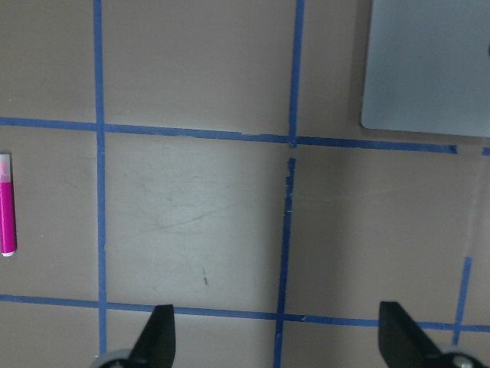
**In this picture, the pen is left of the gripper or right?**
Left for the pen.

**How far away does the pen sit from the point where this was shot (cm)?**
It's about 45.6 cm away.

